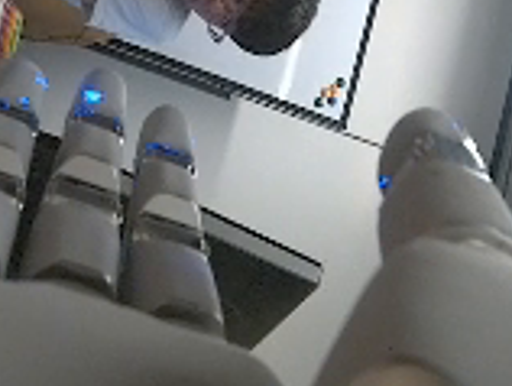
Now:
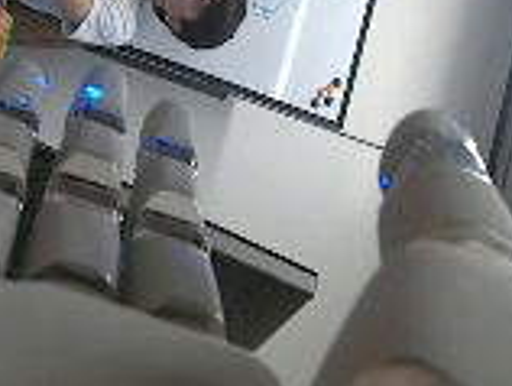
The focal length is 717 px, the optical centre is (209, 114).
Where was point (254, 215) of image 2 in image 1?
[261, 211]
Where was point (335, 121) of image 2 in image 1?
[339, 121]
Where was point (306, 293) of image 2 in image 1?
[311, 287]
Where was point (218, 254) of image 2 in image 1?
[226, 246]
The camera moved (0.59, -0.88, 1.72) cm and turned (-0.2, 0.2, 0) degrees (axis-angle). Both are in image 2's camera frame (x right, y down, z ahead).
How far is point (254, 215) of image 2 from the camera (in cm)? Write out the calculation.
Match in image 1: (261, 211)
Lens distortion: small, but non-square pixels can throw off triangulation
Depth by eye: about 227.1 cm
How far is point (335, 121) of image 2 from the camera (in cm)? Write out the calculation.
Match in image 1: (339, 121)
Lens distortion: small
Corrected for the turn = (339, 121) rotated by (0.2, -0.2, 0) degrees = (336, 118)
Shift in y = 118 - 121 = -3 px, too small to triangulate
Depth by eye: about 214.1 cm
